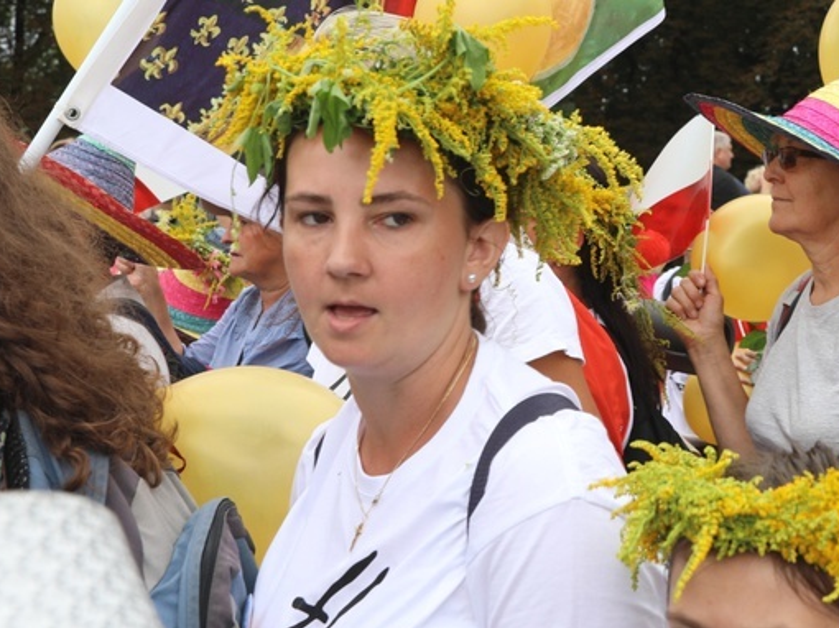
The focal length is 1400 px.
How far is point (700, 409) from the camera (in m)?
6.234
